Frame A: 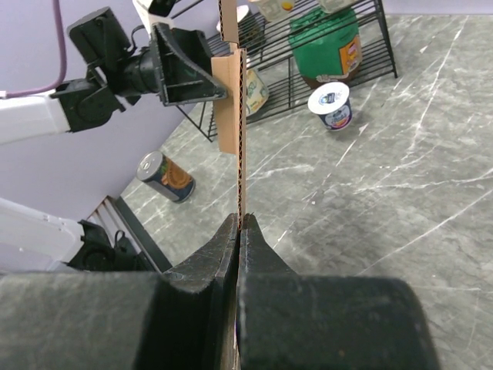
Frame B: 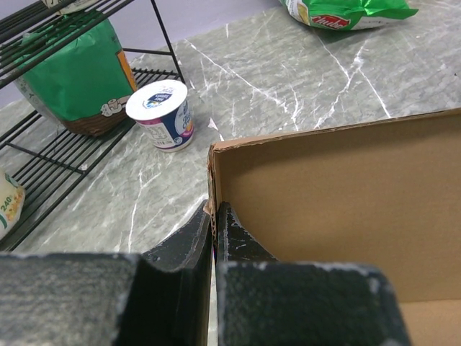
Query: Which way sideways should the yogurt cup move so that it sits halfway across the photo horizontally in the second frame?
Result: Right
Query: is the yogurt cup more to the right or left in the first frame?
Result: Right
